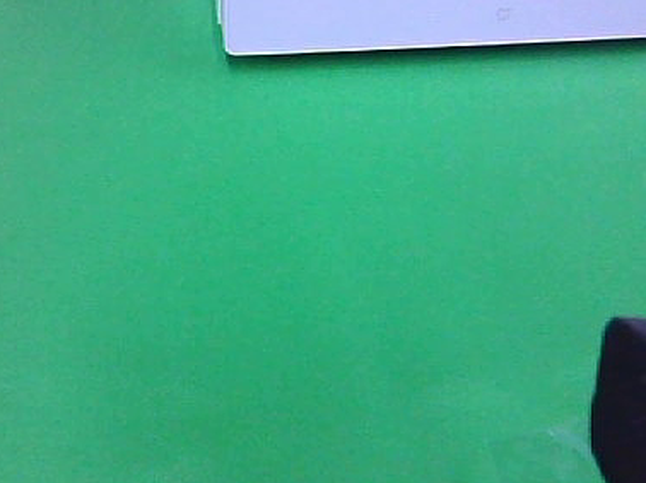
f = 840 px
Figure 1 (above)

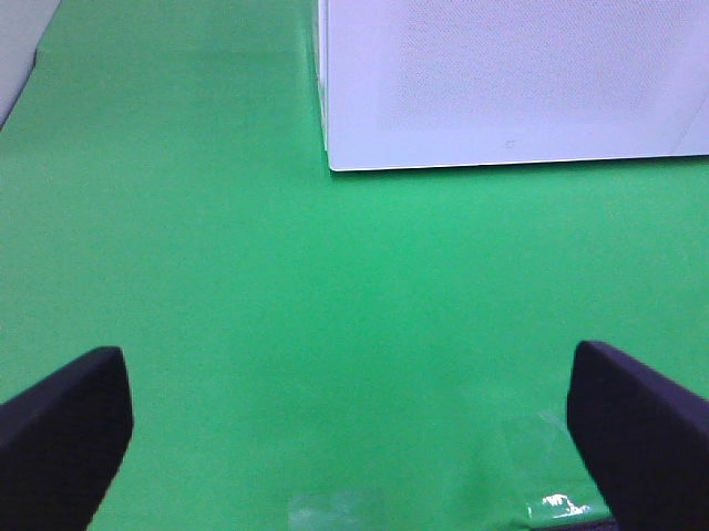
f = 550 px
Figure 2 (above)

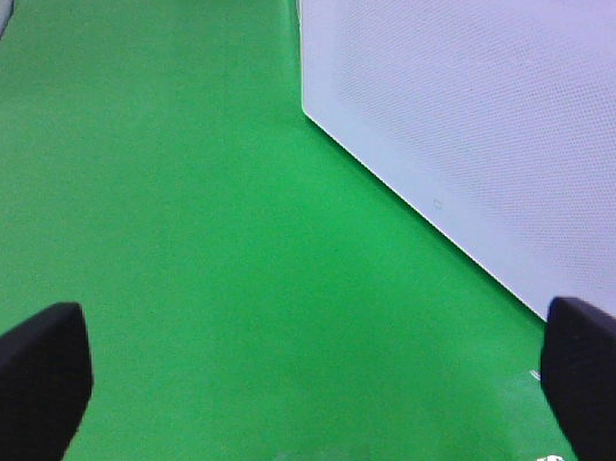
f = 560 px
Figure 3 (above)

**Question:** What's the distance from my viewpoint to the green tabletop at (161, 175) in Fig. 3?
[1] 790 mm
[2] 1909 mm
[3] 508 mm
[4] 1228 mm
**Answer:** [3]

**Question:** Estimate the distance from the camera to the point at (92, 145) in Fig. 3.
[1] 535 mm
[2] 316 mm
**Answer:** [1]

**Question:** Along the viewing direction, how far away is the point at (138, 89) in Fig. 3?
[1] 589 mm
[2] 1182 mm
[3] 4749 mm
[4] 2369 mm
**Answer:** [1]

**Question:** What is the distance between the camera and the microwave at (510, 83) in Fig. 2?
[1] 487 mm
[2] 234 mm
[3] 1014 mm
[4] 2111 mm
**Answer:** [1]

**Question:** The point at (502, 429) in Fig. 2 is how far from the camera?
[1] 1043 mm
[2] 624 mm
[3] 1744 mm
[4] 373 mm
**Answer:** [4]

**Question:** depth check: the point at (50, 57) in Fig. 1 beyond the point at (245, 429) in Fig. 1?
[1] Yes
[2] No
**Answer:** [1]

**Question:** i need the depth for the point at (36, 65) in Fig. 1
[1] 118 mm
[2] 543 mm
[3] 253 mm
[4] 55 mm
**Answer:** [2]

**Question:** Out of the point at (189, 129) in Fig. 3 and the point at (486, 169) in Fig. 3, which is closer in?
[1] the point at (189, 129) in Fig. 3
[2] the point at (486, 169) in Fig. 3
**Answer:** [2]

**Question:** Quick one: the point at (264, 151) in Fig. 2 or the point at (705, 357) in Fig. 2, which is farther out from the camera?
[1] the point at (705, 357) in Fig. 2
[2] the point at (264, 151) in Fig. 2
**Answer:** [2]

